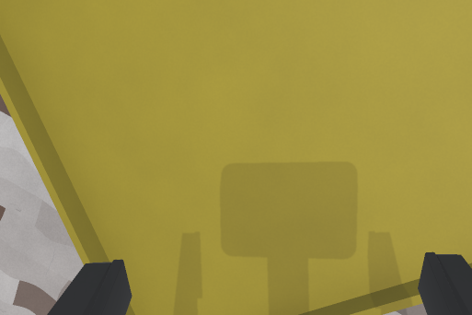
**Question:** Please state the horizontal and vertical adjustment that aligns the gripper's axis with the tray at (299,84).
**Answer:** 0.9 cm right; 0.9 cm up

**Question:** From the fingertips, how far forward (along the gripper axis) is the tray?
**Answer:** about 7.6 cm

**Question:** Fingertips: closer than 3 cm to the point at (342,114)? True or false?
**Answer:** false

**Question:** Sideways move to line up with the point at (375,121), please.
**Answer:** 3.6 cm right

